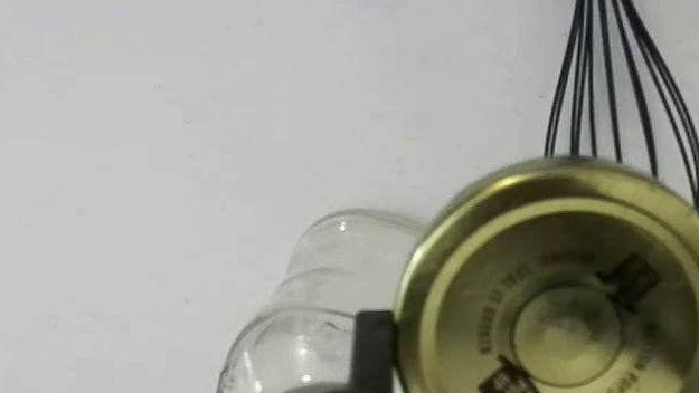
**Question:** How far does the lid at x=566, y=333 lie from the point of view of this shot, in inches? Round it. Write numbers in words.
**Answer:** Six inches.

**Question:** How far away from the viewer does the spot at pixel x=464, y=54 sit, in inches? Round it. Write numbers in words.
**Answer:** Fourteen inches.

